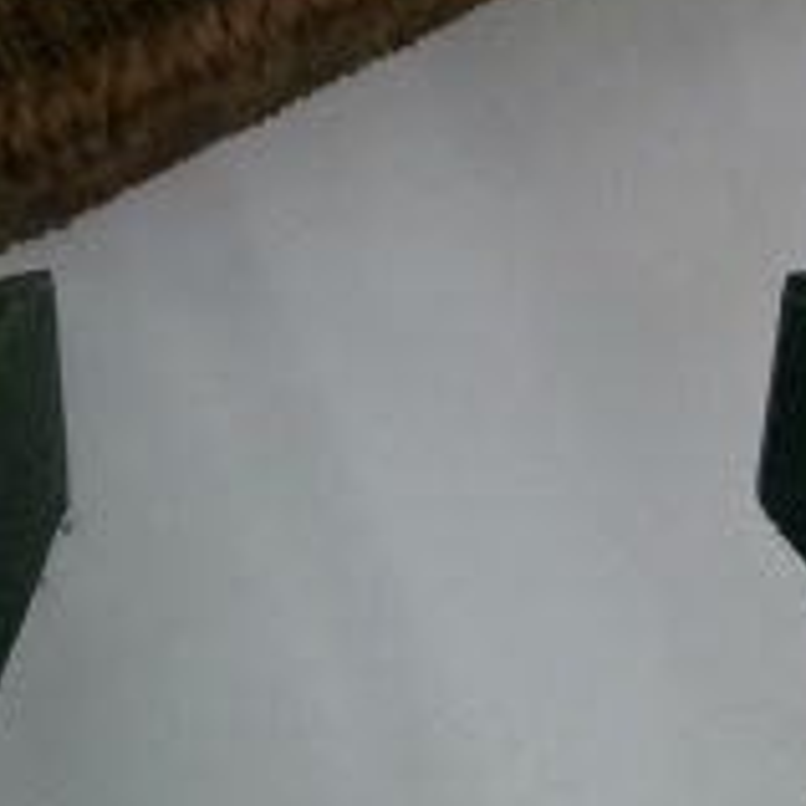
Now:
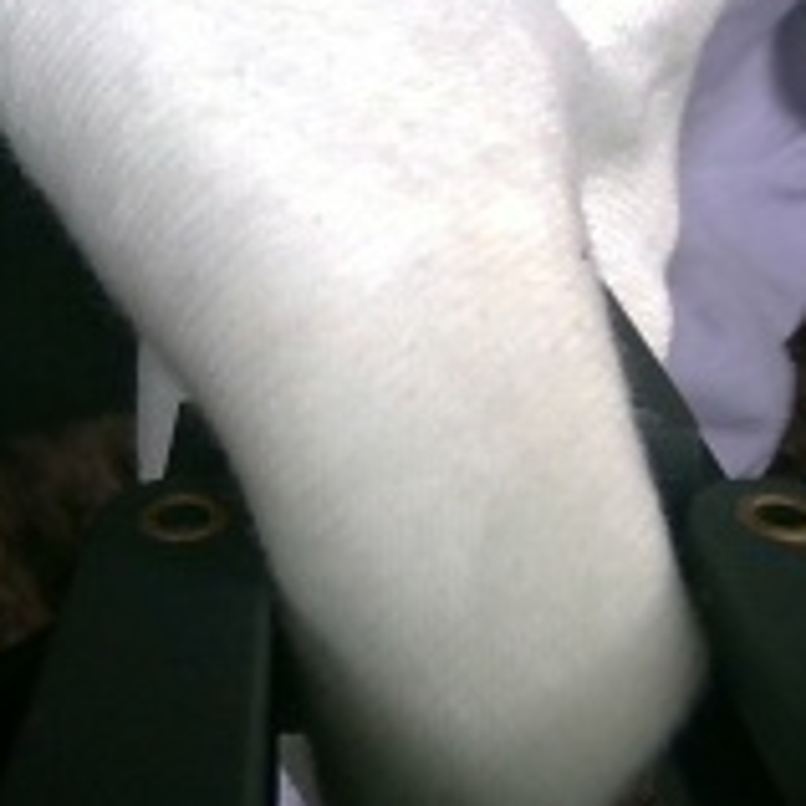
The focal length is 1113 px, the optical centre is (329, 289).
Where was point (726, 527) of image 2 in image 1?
on the gripper
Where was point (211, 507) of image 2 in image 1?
on the gripper
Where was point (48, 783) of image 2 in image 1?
on the gripper
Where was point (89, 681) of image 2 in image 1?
on the gripper
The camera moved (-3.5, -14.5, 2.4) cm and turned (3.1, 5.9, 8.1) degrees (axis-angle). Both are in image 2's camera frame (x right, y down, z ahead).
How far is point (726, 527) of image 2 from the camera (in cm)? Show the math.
Match in image 1: it moves with the camera, so can't triangulate
Depth ≈ 7.4 cm
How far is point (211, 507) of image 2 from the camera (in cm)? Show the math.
Match in image 1: it moves with the camera, so can't triangulate
Depth ≈ 7.8 cm
